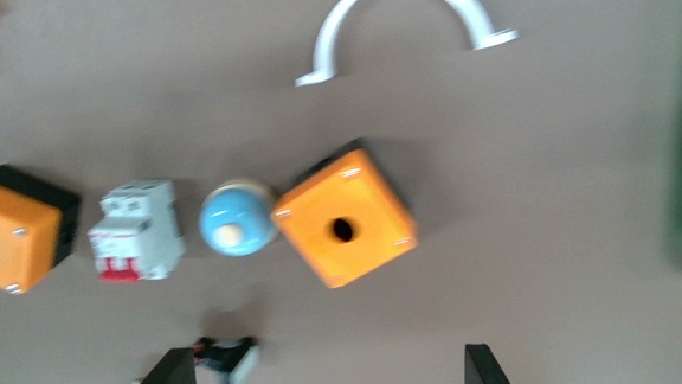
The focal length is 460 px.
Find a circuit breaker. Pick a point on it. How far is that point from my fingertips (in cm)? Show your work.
Where the fingertips would meet: at (330, 353), depth ≈ 16.4 cm
Circuit breaker: at (137, 241), depth ≈ 35.1 cm
Ahead = object depth - fingertip depth = 35.1 - 16.4 = 18.7 cm
Right of the fingertips ≈ -16.1 cm
Down from the fingertips ≈ -1.8 cm
Total distance = √(ahead² + right² + down²) = √(18.7² + (-16.1)² + (-1.8)²) = 24.7 cm
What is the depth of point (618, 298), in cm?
40.7
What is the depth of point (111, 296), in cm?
45.7
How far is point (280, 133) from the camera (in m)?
0.372
